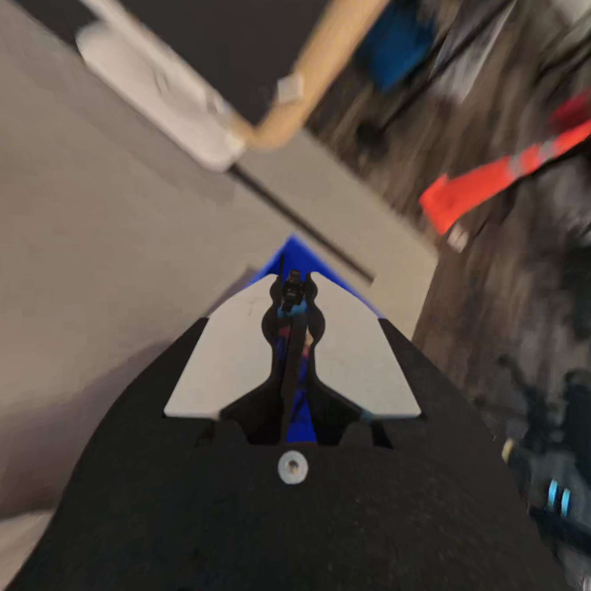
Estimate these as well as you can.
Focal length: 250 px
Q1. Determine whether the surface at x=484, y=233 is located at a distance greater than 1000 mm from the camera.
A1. yes

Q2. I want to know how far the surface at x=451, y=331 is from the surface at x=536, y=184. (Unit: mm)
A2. The distance is about 2084 mm.

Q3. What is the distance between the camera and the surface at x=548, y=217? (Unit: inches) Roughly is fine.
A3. Maybe 95 in.

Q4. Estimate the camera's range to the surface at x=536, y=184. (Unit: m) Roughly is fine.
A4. Close to 2.42 m.

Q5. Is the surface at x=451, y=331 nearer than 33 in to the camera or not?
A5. no

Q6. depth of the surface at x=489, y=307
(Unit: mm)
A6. It's 1772 mm away.

